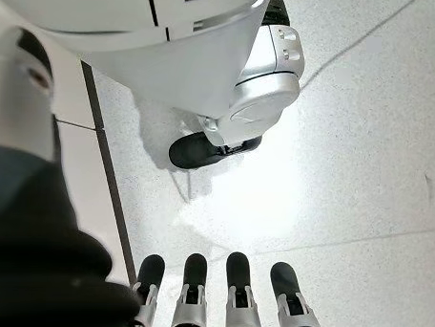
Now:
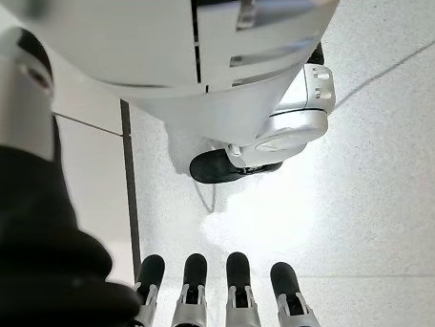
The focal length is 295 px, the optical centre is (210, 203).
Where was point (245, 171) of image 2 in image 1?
[225, 152]
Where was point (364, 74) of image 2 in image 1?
[331, 40]
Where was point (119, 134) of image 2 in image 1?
[92, 128]
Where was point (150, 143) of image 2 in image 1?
[125, 135]
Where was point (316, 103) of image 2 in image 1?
[285, 65]
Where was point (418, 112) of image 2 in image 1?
[387, 74]
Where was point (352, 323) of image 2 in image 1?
[344, 288]
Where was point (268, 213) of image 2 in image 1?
[252, 192]
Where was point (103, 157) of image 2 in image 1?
[77, 152]
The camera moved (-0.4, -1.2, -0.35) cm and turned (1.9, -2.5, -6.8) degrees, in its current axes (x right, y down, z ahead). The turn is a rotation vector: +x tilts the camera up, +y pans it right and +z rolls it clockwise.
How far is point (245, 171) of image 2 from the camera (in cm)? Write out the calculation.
In image 1: (225, 152)
Lens distortion: small
Without the rotation = (225, 152) rotated by (-1.9, 2.5, 6.8) degrees = (243, 165)
Shift in y = 165 - 171 = -6 px, too small to triangulate
Depth ~ 57.4 cm
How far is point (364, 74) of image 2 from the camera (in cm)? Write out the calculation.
In image 1: (331, 40)
Lens distortion: too large to triangulate
Depth ~ 57.0 cm
